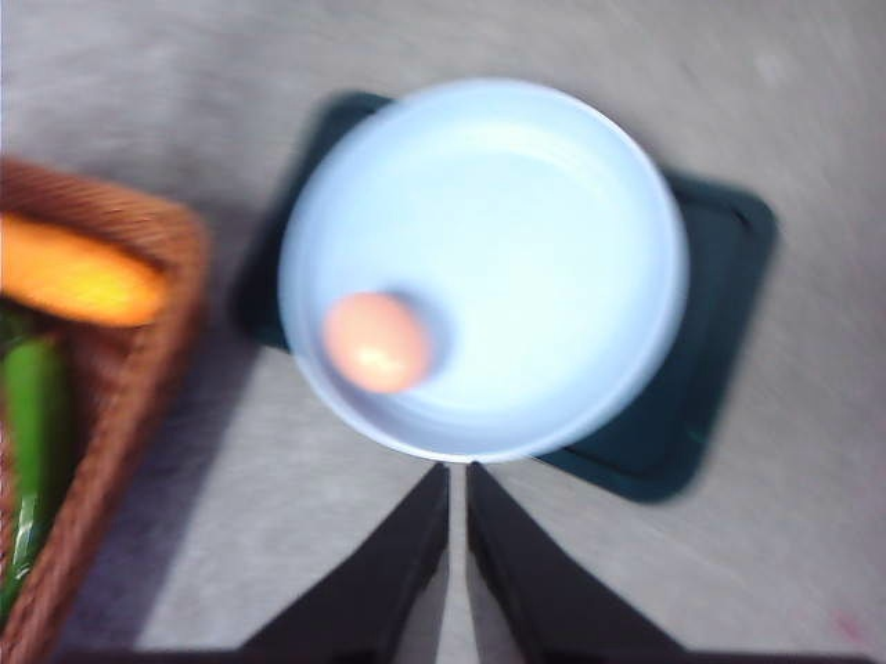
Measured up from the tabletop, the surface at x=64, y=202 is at 5.2 centimetres.
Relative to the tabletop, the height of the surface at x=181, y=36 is 0.0 centimetres.
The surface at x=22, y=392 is 4.3 centimetres above the tabletop.
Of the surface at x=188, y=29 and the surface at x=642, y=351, the surface at x=642, y=351 is higher.
